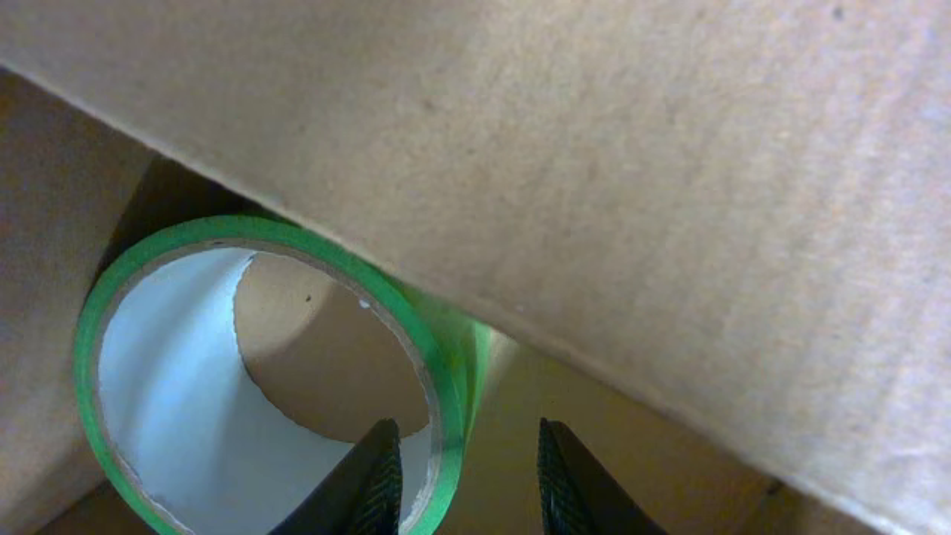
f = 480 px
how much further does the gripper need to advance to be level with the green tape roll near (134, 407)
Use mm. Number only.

22

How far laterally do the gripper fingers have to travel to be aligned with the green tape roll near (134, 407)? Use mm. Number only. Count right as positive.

-85

